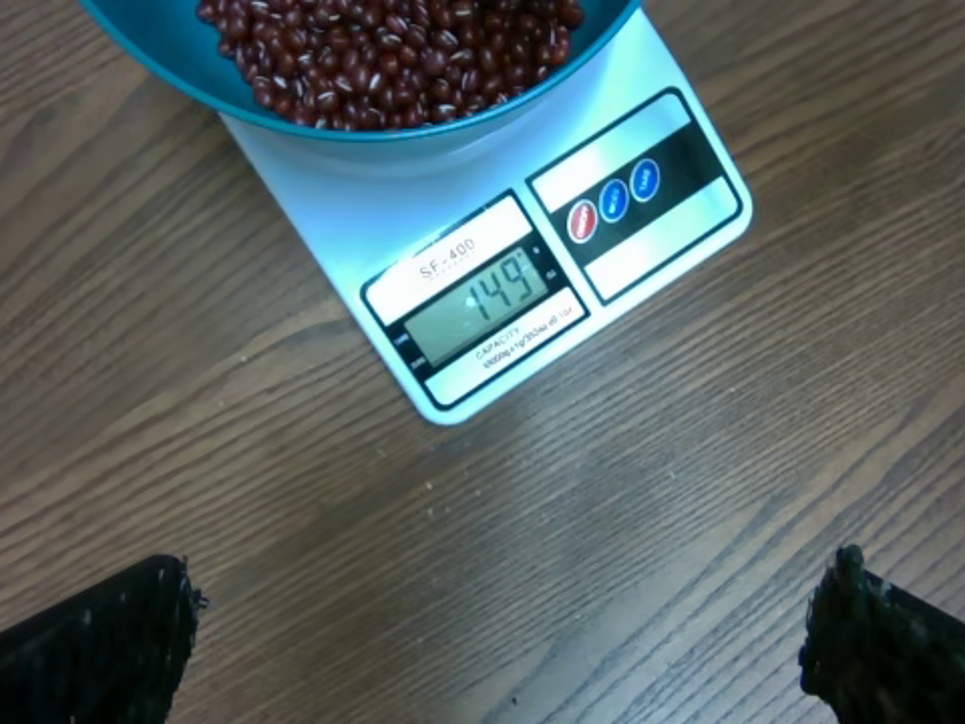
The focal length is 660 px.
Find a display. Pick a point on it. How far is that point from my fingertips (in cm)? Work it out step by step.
Where the fingertips would meet: pixel (506, 595), depth: about 9.5 cm
Display: pixel (495, 294), depth: about 24.7 cm
Forward = object depth - fingertip depth = 24.7 - 9.5 = 15.2 cm
Right of the fingertips: about -0.6 cm
Down from the fingertips: about -6.0 cm
Straight-line distance = sqrt(forward^2 + right^2 + down^2) = sqrt(15.2^2 + (-0.6)^2 + (-6.0)^2) = 16.4 cm
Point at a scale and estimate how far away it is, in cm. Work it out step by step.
Position in the image: (491, 244)
Edge pixels: (330, 278), (668, 53)
Apparent span = sqrt((668 - 330)^2 + (278 - 53)^2) = 406 px
Actual span: about 15.2 cm
Distance from the camera = focal length * actual span / apparent span = 660 * 15.2 / 406 = 24.7 cm
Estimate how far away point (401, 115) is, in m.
0.200
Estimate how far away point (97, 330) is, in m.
0.254
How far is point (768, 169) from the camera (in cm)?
27.1
